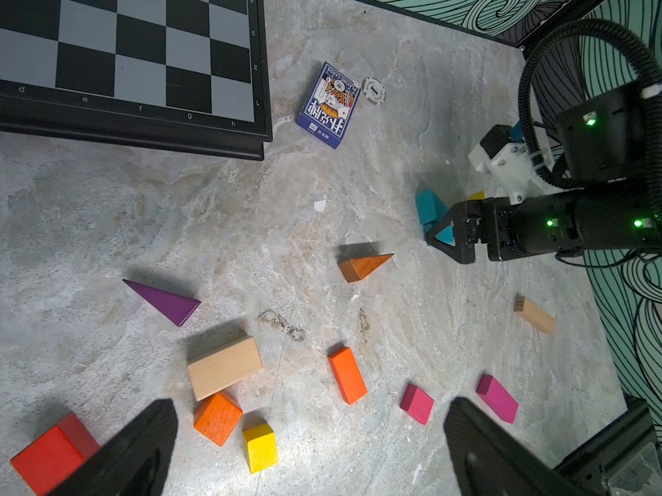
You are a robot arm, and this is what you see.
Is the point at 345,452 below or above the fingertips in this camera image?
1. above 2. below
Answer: 2
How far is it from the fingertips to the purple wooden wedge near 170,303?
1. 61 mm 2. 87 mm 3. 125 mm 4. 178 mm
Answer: 4
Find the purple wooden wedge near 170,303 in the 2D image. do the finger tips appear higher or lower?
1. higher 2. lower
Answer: 2
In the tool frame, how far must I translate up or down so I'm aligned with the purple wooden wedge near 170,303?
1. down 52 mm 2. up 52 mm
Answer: 1
